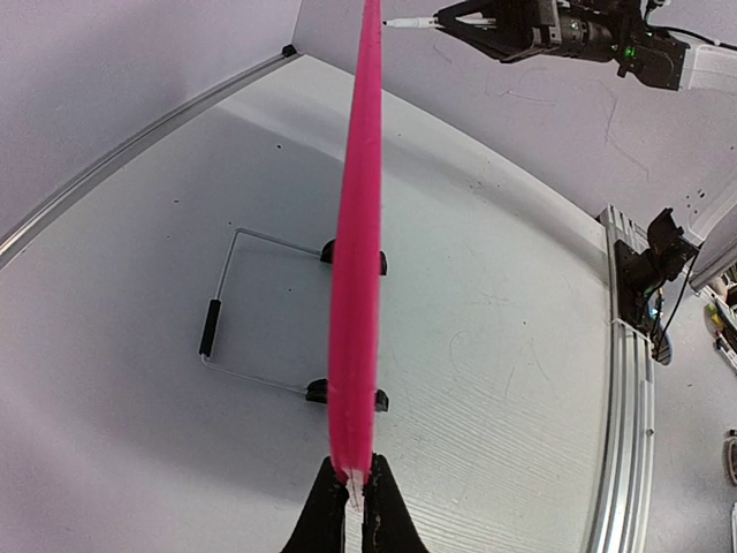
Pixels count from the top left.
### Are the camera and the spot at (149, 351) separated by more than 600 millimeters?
No.

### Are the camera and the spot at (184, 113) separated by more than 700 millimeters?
No.

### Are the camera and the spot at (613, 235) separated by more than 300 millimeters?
Yes.

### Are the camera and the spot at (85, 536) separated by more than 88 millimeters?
Yes.

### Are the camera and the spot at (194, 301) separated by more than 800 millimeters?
No.

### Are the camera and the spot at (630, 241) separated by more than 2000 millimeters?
No.

